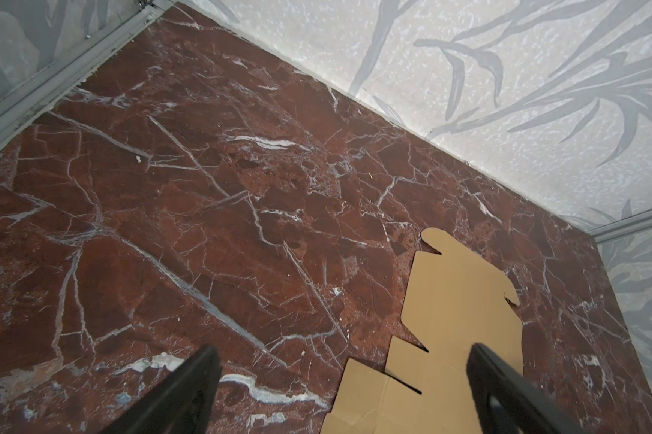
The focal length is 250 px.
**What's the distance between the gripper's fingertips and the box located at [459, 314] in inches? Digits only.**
14.5

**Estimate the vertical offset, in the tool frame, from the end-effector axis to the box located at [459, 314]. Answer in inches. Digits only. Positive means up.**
-8.8

